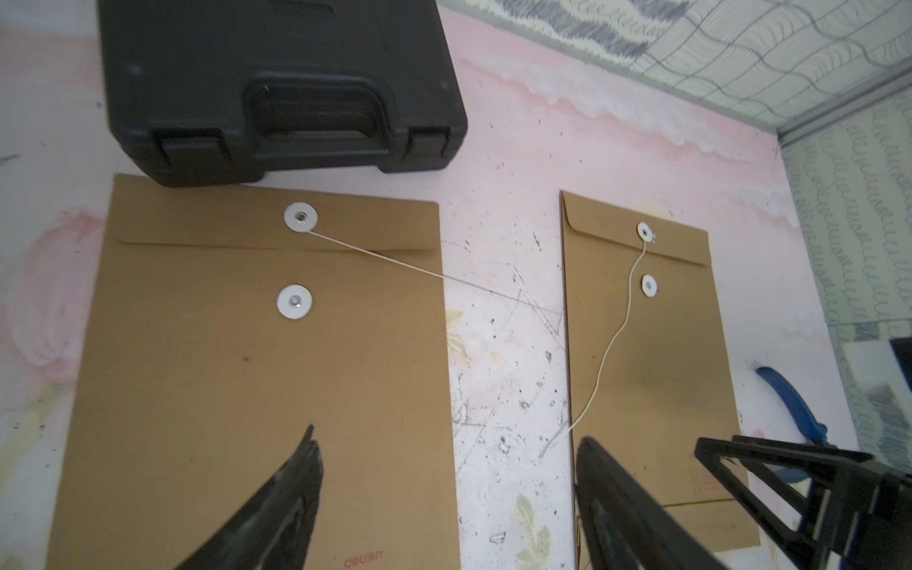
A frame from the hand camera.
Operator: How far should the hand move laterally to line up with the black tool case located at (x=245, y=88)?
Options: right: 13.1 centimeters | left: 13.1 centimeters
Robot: left: 13.1 centimeters
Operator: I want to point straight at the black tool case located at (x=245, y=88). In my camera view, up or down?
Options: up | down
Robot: up
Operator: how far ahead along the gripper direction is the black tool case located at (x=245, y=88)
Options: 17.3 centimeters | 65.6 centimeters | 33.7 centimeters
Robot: 17.3 centimeters
